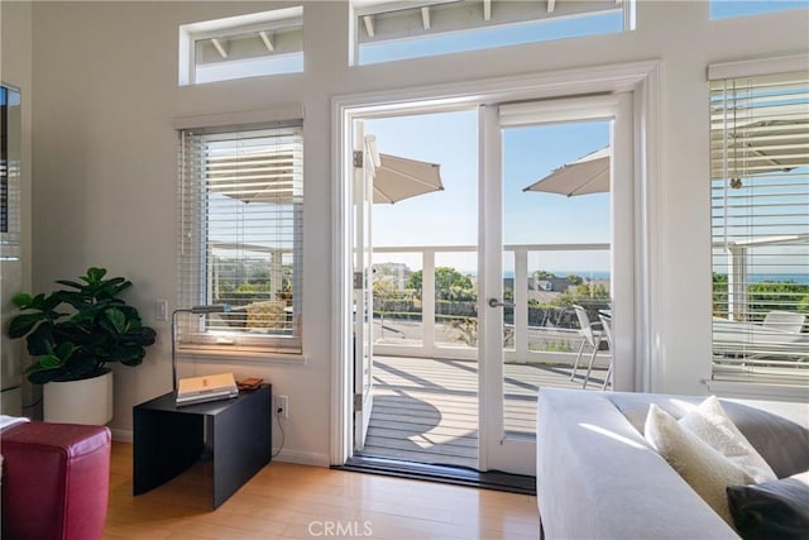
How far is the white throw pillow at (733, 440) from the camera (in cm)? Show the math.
Opposite edges: (688, 408), (777, 479)
Real size: about 30.2 cm
Size in pixels = sqrt((777 - 688)^2 + (479 - 408)^2) = 114 px
Focal length: about 370 px
Distance = focal length * real size / size in pixels = 370 * 30.2 / 114 = 98.0 cm
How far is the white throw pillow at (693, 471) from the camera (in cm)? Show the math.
Opposite edges: (643, 432), (732, 522)
Real size: about 28.6 cm
Size in pixels = sqrt((732 - 643)^2 + (522 - 432)^2) = 127 px
Distance = focal length * real size / size in pixels = 370 * 28.6 / 127 = 83.3 cm
